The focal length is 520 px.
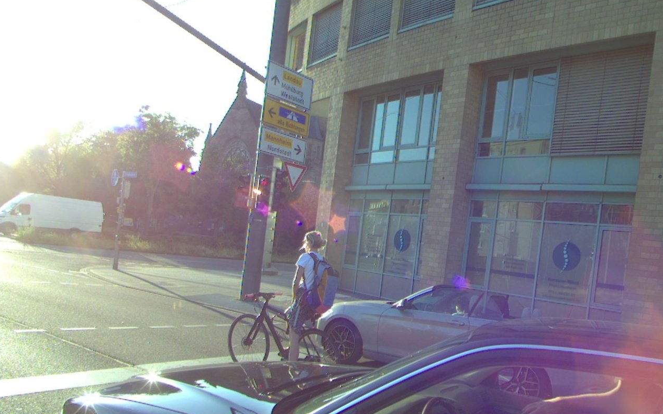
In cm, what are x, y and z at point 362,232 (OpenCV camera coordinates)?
(110, 85, 1813)

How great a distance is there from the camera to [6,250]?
2130cm

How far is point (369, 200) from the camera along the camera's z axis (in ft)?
59.3

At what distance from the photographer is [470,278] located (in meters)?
14.3

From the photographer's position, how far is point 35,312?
8.72m

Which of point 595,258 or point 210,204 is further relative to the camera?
point 210,204

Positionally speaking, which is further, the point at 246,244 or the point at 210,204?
the point at 246,244

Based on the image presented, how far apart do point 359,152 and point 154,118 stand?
3600 centimetres

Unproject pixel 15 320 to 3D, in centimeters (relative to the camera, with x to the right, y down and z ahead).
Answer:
(-457, 160, 778)

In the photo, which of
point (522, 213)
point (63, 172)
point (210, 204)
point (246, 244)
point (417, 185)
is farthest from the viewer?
point (63, 172)

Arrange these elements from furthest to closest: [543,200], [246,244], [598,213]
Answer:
[246,244] → [598,213] → [543,200]

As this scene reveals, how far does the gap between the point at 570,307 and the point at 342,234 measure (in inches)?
344

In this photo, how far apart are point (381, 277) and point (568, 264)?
631cm

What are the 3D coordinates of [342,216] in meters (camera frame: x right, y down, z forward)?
(0.42, 0.33, 18.79)

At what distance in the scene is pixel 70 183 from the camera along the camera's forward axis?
75286 millimetres

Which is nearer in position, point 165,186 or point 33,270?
point 33,270

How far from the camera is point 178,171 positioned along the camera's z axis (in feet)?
204

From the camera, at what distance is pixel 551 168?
12960mm

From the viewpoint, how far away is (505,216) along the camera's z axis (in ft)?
46.6

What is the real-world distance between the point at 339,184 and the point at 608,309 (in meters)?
9.98

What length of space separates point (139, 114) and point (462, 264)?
4331 centimetres

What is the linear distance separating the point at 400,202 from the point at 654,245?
8874mm

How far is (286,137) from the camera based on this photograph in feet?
46.0
